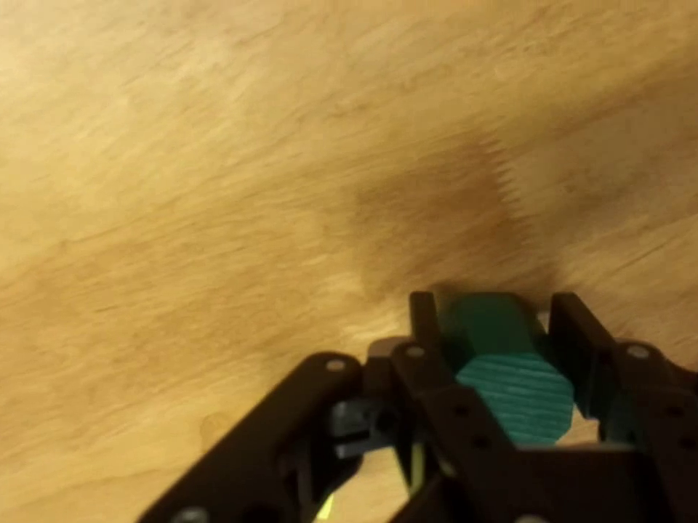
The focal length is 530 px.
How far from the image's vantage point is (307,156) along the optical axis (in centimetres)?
17.1

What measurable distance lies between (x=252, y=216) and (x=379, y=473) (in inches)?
4.45

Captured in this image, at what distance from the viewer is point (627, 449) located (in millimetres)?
91

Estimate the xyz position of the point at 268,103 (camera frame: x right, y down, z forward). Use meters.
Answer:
(-0.024, -0.049, 0.167)

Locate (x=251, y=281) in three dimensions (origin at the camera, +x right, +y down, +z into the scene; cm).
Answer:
(-3.4, 0.7, 19.0)

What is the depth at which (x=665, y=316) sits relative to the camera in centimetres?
16.9

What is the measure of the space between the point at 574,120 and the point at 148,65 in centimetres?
13.0

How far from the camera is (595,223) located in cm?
16.3

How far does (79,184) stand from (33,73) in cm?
3.6

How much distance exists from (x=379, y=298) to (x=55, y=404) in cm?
14.1

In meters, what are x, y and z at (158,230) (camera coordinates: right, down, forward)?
(-0.065, -0.011, 0.189)

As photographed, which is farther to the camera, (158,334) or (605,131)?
(158,334)

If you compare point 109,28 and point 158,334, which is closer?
point 109,28

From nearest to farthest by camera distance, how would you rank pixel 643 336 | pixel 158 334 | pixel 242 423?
pixel 242 423, pixel 643 336, pixel 158 334

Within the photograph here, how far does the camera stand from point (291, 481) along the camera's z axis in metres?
0.095

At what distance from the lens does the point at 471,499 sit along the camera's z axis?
0.239 feet

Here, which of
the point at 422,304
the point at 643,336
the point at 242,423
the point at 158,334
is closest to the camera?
the point at 242,423

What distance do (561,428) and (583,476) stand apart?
0.214 feet

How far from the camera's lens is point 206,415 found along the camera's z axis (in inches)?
8.43

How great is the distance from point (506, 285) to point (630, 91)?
2.74 inches

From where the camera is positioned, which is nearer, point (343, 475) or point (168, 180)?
point (343, 475)

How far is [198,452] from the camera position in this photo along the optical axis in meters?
0.222

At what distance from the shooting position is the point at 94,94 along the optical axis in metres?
0.176
